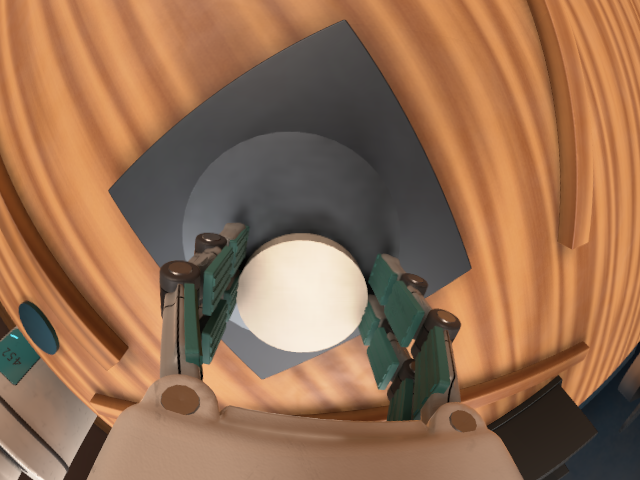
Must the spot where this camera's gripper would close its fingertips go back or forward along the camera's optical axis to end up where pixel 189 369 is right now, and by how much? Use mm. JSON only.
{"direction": "back", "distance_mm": 91}

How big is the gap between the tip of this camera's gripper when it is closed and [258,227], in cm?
4.4

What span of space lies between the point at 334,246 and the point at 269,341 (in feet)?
0.241

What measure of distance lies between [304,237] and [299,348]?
0.073 meters

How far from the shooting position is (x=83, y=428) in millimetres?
324

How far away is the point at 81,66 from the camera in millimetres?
148

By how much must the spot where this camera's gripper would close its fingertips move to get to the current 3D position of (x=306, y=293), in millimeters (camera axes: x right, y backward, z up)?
(0, -6, -3)

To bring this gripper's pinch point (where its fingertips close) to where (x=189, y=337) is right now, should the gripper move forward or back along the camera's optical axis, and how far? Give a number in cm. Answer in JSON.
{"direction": "back", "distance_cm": 8.6}

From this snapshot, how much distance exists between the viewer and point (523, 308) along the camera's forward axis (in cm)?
25.6

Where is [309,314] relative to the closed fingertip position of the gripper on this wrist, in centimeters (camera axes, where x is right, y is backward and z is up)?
(0.1, -1.1, -1.6)

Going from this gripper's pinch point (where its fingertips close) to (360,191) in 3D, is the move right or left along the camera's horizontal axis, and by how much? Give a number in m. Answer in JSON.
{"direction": "right", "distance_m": 0.029}

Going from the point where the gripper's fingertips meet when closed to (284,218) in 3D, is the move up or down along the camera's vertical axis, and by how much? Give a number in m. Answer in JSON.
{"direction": "up", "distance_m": 0.039}

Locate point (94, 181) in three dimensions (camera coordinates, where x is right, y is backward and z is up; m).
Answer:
(-0.201, -0.185, 0.052)

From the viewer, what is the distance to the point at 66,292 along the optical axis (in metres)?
0.201

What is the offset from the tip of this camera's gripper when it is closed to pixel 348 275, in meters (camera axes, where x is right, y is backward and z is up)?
(0.023, -0.004, 0.008)

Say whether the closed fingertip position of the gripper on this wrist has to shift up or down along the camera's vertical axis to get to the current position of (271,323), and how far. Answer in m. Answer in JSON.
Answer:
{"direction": "down", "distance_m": 0.023}

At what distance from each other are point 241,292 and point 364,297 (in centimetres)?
7.0

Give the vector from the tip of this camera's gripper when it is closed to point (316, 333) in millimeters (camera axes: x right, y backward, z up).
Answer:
(5, -16, -30)

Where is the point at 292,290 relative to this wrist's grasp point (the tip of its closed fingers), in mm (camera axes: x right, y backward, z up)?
(-8, -5, -1)

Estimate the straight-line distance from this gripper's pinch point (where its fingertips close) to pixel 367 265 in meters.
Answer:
0.041
